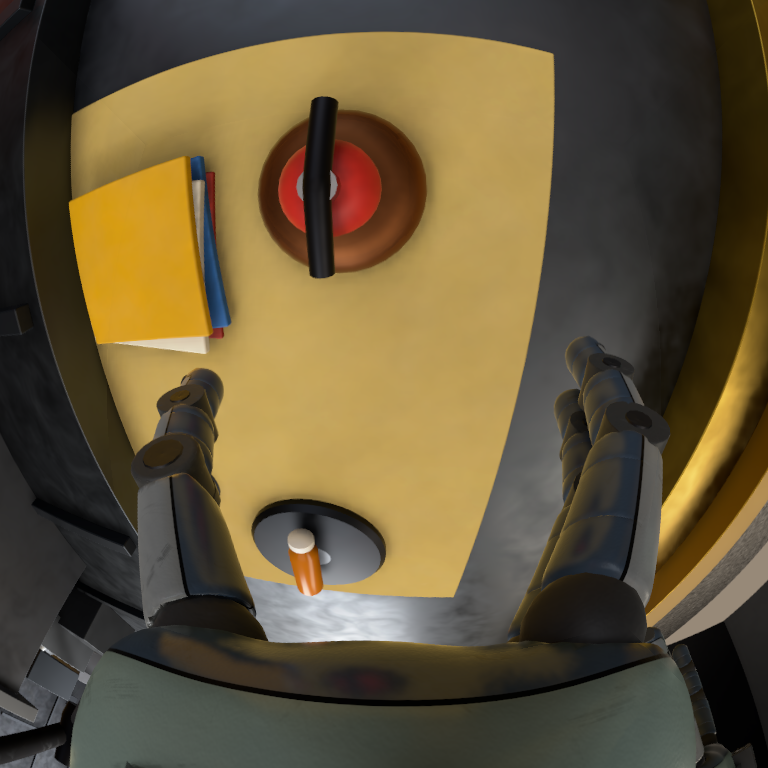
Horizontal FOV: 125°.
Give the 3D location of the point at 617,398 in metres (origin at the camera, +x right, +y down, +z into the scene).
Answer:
(0.059, 0.004, 0.076)

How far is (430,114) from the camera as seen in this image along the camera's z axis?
17.7 cm

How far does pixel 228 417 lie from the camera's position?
0.299 m

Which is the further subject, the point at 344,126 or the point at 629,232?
the point at 629,232

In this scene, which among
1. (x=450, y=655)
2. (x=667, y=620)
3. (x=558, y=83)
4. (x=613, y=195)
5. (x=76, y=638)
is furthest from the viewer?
(x=667, y=620)

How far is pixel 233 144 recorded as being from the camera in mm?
190

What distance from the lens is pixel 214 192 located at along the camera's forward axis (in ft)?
0.675

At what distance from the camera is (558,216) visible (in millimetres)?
206

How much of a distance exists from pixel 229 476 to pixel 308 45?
386 mm

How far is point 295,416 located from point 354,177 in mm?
199

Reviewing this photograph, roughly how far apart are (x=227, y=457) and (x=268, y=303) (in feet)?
0.554

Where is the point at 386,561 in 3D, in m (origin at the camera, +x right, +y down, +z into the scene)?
(0.003, 0.214, 0.389)

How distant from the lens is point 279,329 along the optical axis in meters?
0.256

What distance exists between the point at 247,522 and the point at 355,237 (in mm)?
338

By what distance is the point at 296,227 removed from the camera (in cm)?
19.5

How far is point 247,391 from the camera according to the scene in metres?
0.284

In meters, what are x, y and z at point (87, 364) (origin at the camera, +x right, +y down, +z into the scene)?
(-0.292, -0.019, 0.261)

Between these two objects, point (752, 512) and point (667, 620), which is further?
point (667, 620)

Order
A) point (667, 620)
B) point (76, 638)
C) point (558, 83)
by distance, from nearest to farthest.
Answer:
1. point (558, 83)
2. point (76, 638)
3. point (667, 620)

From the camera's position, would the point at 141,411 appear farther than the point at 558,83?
Yes

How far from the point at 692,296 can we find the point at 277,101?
0.360m

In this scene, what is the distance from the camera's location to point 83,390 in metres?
0.257

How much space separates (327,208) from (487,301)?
0.133 m
